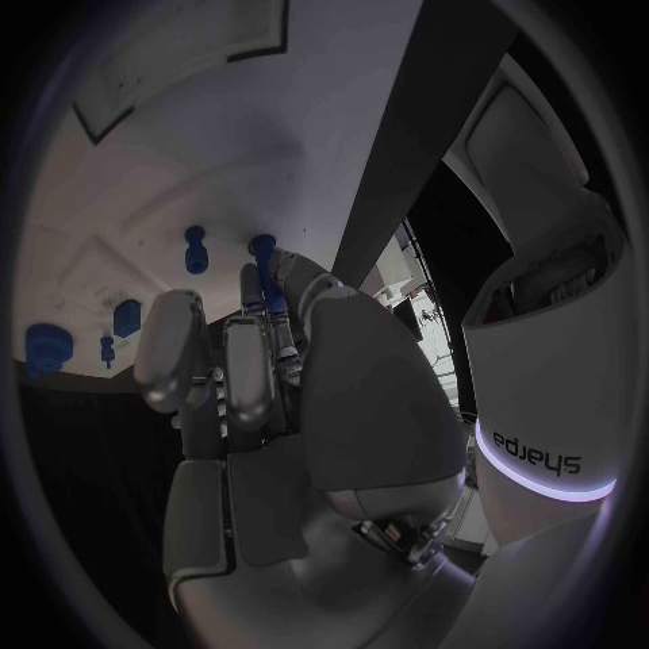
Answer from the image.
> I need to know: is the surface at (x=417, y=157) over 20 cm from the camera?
No
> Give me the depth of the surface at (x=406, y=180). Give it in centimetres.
14.3
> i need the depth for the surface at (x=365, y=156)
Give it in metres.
0.103
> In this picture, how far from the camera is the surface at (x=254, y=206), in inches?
3.9
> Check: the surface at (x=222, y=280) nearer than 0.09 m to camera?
No
